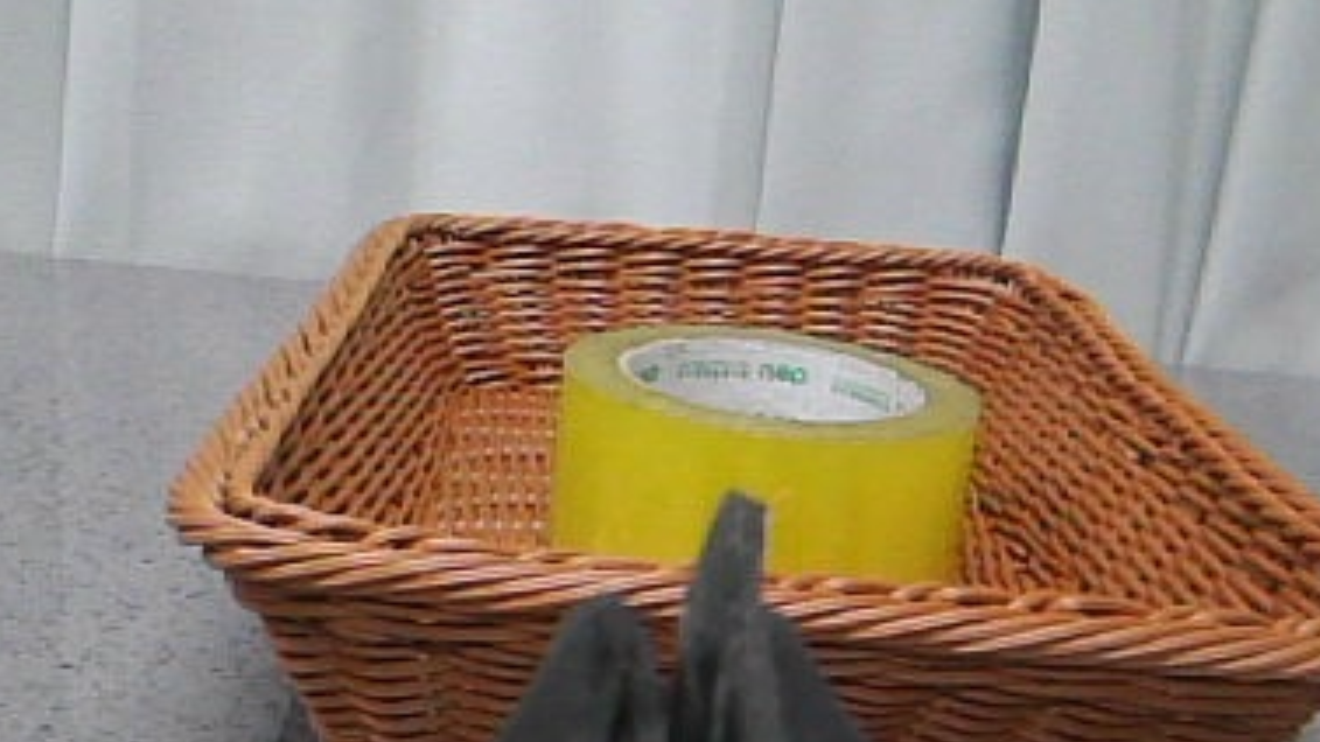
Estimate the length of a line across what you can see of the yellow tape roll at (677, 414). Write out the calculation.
True size ≈ 10.4 cm
Edges: (557, 432), (969, 465)
Apparent size = sqrt((969 - 557)^2 + (465 - 432)^2) = 413 px
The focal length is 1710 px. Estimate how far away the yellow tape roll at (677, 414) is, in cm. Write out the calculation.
Distance = focal length * true size / apparent size = 1710 * 10.4 / 413 = 43.1 cm
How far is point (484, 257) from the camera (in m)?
0.615
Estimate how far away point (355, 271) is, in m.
0.532
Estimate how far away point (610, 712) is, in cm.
10.2
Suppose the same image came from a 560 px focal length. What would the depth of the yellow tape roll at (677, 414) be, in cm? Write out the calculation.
Distance = focal length * true size / apparent size = 560 * 10.4 / 413 = 14.1 cm
